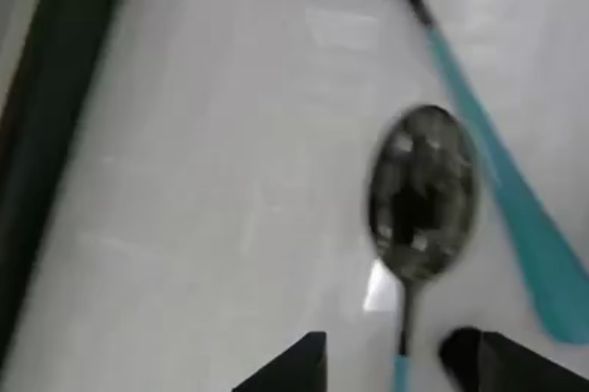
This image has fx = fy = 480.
1. How far away is the spoon located at (424, 191) from the hand's fingertips (inches)? Reply in plain English.
Distance from the fingertips to the spoon located at (424, 191): 2.5 inches.
